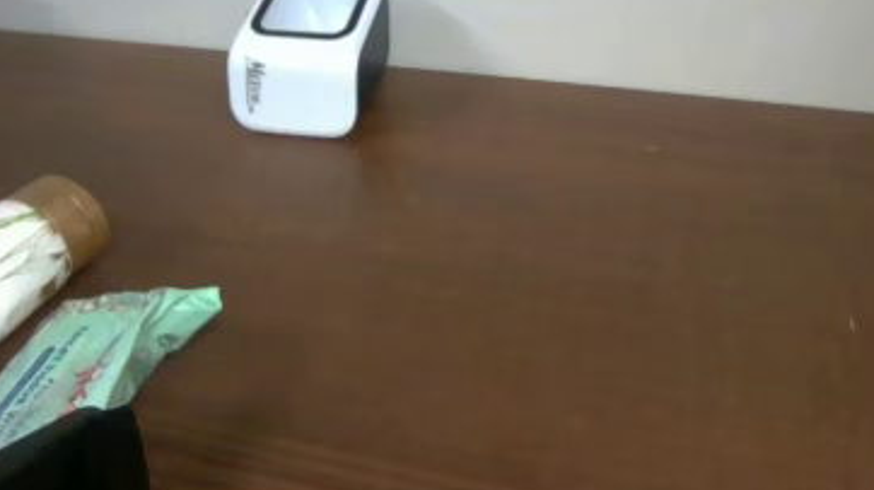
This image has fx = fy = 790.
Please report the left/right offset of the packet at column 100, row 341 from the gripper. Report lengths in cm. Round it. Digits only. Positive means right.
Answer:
-16
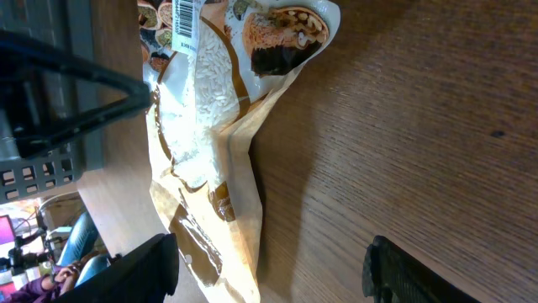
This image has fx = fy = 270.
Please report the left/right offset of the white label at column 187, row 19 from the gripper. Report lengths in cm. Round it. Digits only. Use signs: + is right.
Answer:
-5
